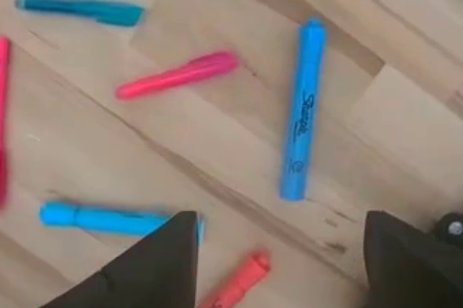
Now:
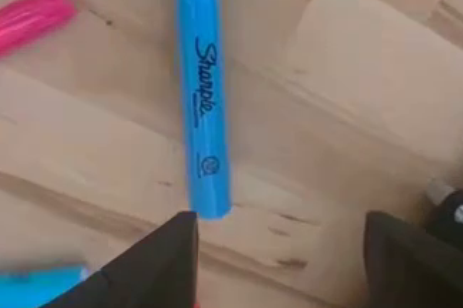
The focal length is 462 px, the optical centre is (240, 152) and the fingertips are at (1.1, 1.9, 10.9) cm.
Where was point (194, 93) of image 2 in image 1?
[296, 122]
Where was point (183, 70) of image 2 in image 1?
[292, 108]
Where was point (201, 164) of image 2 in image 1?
[292, 165]
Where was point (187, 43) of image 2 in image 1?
[297, 92]
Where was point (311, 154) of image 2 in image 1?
[361, 175]
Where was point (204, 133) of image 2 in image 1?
[297, 146]
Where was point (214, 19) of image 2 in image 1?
[315, 81]
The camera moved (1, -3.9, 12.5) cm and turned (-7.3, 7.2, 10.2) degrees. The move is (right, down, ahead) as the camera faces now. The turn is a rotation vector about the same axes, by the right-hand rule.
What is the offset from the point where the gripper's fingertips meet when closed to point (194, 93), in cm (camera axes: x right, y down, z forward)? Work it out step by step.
Match in image 1: (296, 122)
Lens distortion: small
Without the rotation = (296, 122) rotated by (7.3, -7.2, -10.2) degrees = (227, 58)
Shift in y = 58 - 93 = -35 px
Pixels from centre = 58 - 152 = -94 px
Depth = (focal length * move down - pixels from centre * move ahead) / shift = (462 * (-3.9) - (-94) * 12.5) / (-35) = (-1801.8 - (-1175)) / (-35) = -626.8 / (-35) = 17.9 cm
Right of the camera = (x - centre x) * depth / focal length = (194 - 240) * 17.9 / 462 = -1.8 cm
Down from the camera = (y - centre y) * depth / focal length = (93 - 152) * 17.9 / 462 = -2.3 cm
Offset = (right, down, depth) - fingertips = (-1.8, -2.3, 17.9) - (1.1, 1.9, 10.9) = (-2.9, -4.2, 7.0) cm
Would the fingertips close on that exact spot? no
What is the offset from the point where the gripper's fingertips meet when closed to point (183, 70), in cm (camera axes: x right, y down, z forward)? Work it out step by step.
Match in image 1: (292, 108)
Lens distortion: small
Without the rotation = (292, 108) rotated by (7.3, -7.2, -10.2) degrees = (220, 45)
Shift in x = 220 - 183 = 37 px
Pixels from centre = 220 - 240 = -20 px
Depth = (focal length * move right - pixels from centre * move ahead) / shift = (462 * 1 - (-20) * 12.5) / 37 = (462 - (-250)) / 37 = 712 / 37 = 19.2 cm
Right of the camera = (x - centre x) * depth / focal length = (183 - 240) * 19.2 / 462 = -2.4 cm
Down from the camera = (y - centre y) * depth / focal length = (70 - 152) * 19.2 / 462 = -3.4 cm
Offset = (right, down, depth) - fingertips = (-2.4, -3.4, 19.2) - (1.1, 1.9, 10.9) = (-3.5, -5.3, 8.3) cm
Would the fingertips close on that exact spot? no
